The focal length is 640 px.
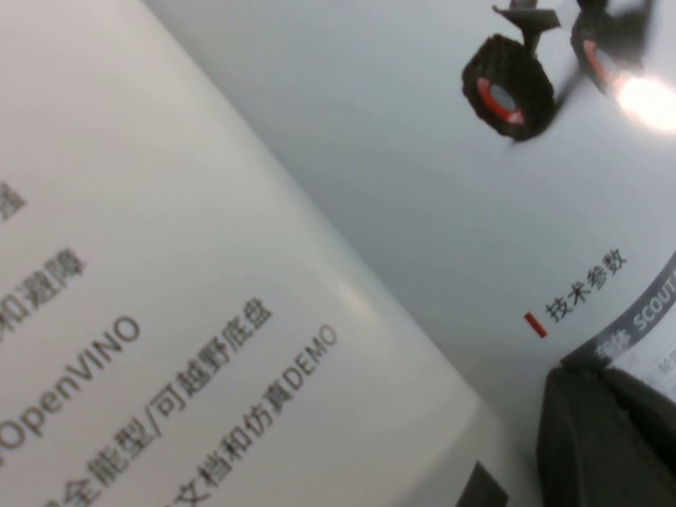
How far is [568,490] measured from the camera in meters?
0.094

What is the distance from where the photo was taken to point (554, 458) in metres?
0.102

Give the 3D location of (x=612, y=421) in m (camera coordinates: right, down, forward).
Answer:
(0.039, 0.022, 0.090)

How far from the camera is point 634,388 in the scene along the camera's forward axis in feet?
0.335

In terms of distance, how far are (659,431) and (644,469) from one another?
0.013m

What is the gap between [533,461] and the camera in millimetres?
111

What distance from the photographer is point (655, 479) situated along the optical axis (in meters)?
0.075

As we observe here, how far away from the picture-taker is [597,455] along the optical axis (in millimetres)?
81

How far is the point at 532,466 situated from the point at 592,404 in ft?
0.068

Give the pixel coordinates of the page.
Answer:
(370, 158)

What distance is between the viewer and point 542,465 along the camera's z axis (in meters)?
0.109

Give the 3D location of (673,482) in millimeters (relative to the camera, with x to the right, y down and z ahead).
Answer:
(39, 25, 74)

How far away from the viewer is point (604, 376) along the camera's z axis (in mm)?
109
